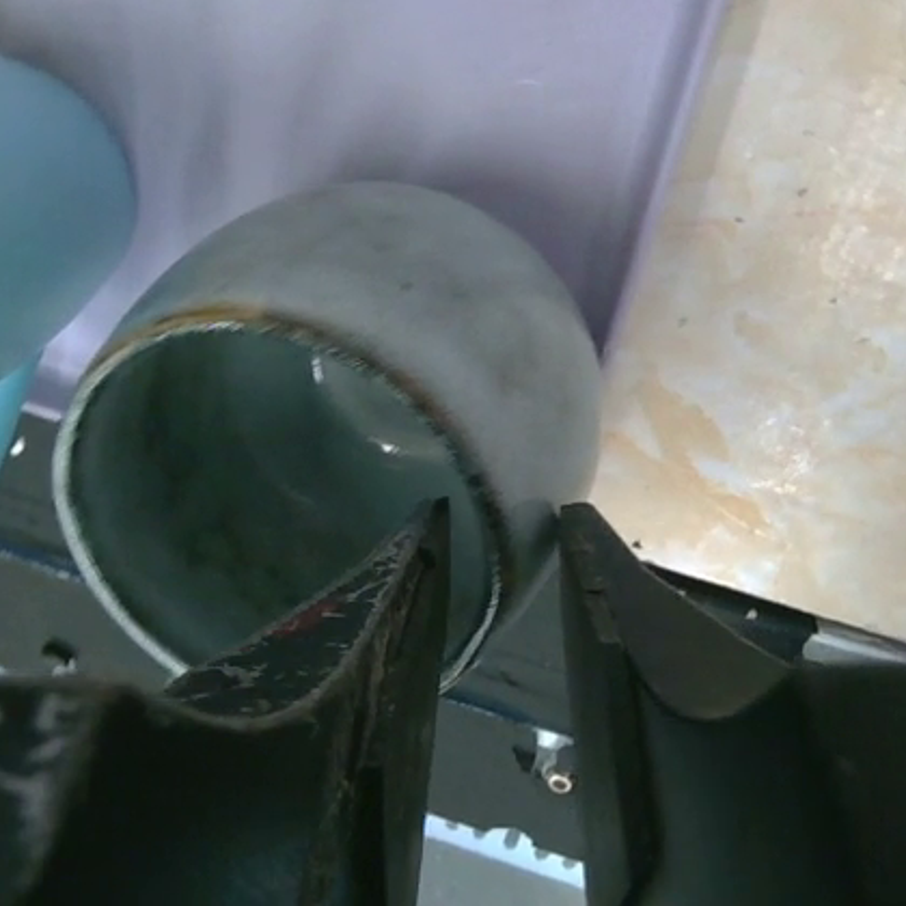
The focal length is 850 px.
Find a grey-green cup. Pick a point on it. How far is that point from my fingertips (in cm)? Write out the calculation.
Where the fingertips would meet: pixel (505, 514), depth ≈ 14.9 cm
Grey-green cup: pixel (361, 354), depth ≈ 12.3 cm
Ahead = object depth - fingertip depth = 12.3 - 14.9 = -2.6 cm
Right of the fingertips ≈ -2.0 cm
Down from the fingertips ≈ -2.7 cm
Straight-line distance = √(ahead² + right² + down²) = √((-2.6)² + (-2.0)² + (-2.7)²) = 4.2 cm
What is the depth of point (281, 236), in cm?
14.0
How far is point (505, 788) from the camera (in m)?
0.271
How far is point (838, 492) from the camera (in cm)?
21.5
